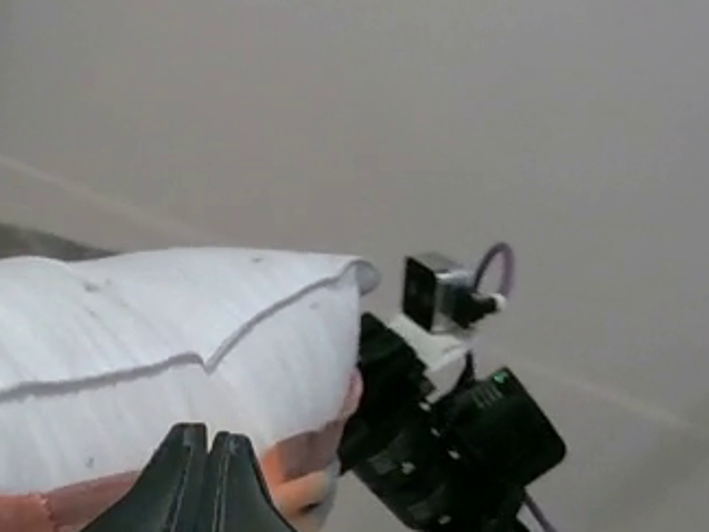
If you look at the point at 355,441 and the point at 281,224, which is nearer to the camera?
the point at 355,441

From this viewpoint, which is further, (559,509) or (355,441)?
(559,509)

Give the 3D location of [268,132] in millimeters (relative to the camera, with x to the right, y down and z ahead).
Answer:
(-90, -135, 890)

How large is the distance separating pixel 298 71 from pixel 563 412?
17.04 inches

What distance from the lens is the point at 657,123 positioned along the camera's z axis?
0.82 meters

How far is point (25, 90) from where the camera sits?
0.93 meters

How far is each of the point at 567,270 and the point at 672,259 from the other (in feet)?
0.30

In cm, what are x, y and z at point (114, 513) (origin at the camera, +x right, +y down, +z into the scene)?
(-2.8, 2.9, 9.7)

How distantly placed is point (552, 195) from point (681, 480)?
31.3 cm

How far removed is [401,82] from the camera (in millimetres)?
856

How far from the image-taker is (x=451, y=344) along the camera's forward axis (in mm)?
540

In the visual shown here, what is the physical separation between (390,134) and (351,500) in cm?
40.2

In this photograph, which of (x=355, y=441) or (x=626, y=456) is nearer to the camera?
(x=355, y=441)

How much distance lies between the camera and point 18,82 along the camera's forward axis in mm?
930

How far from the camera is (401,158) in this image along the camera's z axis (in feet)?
2.86

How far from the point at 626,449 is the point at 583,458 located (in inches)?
1.67

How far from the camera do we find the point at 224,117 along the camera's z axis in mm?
895

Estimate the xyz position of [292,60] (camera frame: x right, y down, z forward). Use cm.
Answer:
(-6.3, -20.1, 86.9)

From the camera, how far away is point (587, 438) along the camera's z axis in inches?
35.17

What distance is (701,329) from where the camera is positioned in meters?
0.85

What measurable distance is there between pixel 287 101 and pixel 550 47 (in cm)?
25.0
